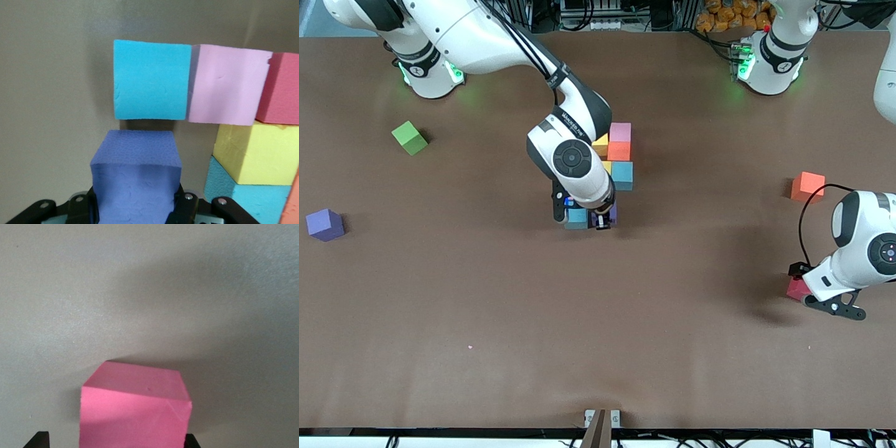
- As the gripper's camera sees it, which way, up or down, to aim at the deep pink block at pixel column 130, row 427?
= up
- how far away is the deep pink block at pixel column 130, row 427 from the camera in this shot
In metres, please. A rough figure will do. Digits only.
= 0.12
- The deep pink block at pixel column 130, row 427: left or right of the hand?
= right
